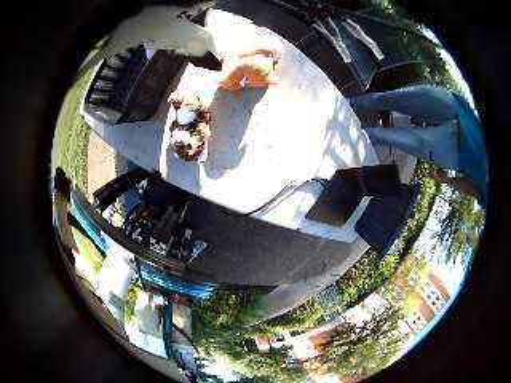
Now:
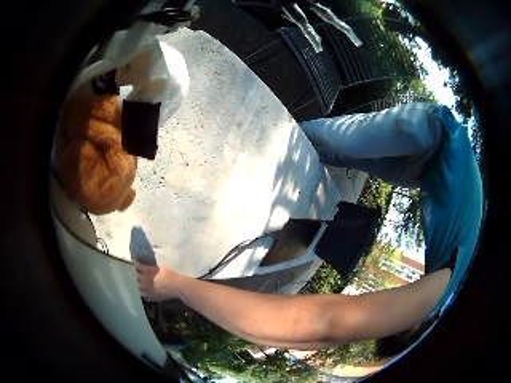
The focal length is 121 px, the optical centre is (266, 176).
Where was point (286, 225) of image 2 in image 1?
[333, 178]
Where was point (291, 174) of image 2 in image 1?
[338, 130]
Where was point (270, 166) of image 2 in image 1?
[322, 117]
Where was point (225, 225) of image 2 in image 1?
[287, 158]
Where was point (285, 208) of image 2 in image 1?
[333, 159]
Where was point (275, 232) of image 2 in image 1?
[324, 180]
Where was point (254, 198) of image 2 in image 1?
[309, 141]
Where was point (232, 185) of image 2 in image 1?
[294, 126]
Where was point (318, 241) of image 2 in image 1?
[358, 219]
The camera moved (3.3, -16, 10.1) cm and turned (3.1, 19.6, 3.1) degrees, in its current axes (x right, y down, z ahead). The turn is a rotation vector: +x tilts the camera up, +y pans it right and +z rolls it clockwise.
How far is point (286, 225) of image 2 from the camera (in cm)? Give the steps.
Match in image 1: (333, 178)
Lens distortion: too large to triangulate
Estimated depth ≈ 42.1 cm
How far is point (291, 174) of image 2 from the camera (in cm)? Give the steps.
Match in image 1: (338, 130)
Lens distortion: too large to triangulate
Estimated depth ≈ 38.6 cm
